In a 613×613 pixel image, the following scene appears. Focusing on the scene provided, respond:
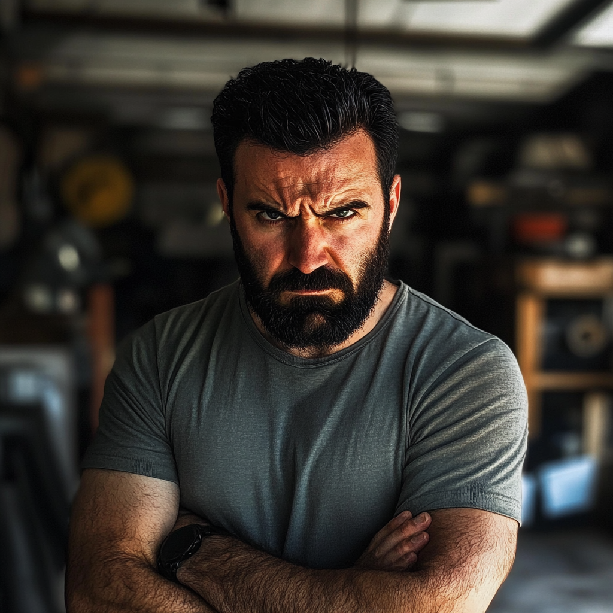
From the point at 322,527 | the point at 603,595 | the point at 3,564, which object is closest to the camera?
the point at 322,527

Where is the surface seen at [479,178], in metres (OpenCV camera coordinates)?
(1.08, -0.80, 4.64)

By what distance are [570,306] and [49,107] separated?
3.38 metres

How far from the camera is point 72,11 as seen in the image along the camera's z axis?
3445mm

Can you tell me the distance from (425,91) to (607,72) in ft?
3.46

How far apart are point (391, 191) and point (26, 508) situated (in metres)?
1.49

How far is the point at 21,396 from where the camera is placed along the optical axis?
3160 mm

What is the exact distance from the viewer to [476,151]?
4.75 m

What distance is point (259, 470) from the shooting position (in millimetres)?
1163

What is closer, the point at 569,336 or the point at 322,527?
the point at 322,527

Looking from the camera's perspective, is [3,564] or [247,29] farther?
[247,29]

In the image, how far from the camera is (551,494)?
3.82m

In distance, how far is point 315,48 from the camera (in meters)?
3.86

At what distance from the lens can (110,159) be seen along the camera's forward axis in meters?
4.56

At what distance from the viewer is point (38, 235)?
169 inches

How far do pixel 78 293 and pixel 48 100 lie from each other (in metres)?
1.38

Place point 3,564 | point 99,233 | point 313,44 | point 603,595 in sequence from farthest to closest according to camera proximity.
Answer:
1. point 99,233
2. point 313,44
3. point 603,595
4. point 3,564

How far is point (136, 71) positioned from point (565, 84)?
255 centimetres

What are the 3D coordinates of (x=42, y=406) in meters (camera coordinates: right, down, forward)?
(-0.91, 0.34, 2.56)

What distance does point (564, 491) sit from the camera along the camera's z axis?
12.7 ft

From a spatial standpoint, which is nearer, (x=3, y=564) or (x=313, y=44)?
(x=3, y=564)

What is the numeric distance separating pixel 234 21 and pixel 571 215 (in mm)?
2230

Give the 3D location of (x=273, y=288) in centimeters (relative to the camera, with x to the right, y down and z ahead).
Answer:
(-5, -3, 116)
